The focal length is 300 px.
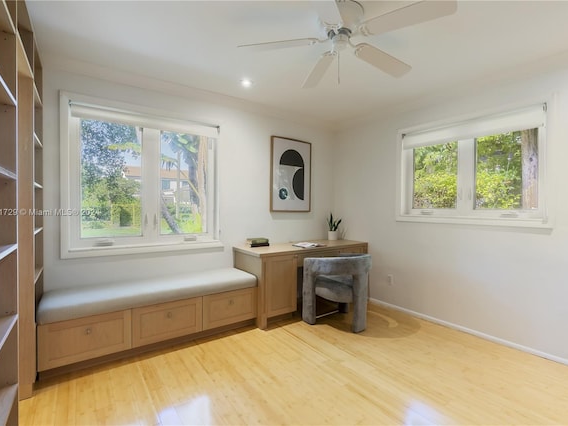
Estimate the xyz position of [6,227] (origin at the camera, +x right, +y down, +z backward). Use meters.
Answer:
(-1.19, 0.06, -1.33)

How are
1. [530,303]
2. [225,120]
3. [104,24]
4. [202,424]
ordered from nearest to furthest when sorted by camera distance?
[202,424], [104,24], [530,303], [225,120]

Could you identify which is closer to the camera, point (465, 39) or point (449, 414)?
point (449, 414)

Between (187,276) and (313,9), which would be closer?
(313,9)

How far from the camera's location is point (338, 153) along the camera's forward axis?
4280mm

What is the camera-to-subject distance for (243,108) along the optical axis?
345 cm

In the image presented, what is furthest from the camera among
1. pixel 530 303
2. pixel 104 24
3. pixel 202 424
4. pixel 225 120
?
pixel 225 120

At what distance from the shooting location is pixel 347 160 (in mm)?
4129

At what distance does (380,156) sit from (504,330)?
7.12 ft

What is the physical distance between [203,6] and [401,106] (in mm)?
2379

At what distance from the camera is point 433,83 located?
9.27ft

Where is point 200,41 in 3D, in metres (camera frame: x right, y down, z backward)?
(-0.60, -1.24, -2.19)

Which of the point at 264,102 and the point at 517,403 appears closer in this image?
the point at 517,403

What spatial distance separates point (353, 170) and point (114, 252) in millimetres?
2925

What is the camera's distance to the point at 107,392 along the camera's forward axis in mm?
2001

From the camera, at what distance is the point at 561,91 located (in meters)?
2.30

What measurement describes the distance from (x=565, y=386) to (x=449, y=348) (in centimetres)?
74

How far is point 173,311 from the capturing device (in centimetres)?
259

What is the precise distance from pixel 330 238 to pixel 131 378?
271cm

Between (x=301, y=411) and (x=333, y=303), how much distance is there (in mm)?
2026

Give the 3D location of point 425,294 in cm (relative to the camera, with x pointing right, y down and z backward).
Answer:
(153, 88, -321)

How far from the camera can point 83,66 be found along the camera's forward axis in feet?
8.38

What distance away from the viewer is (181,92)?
3.04 m
